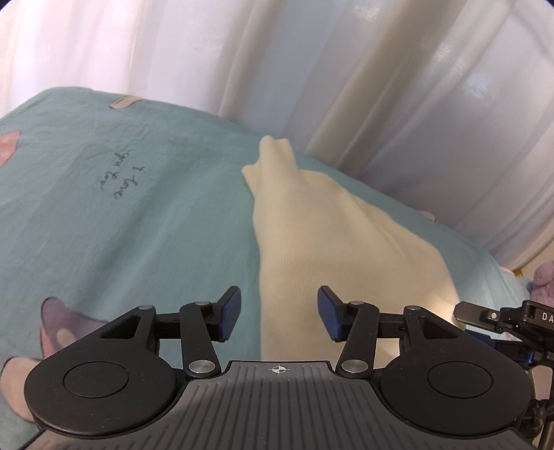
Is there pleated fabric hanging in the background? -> Yes, there is.
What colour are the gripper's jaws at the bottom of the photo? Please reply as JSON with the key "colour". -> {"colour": "black"}
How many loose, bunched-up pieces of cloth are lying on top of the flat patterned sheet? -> There is one bunched-up piece of cloth.
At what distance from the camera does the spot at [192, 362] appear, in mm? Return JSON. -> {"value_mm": 62}
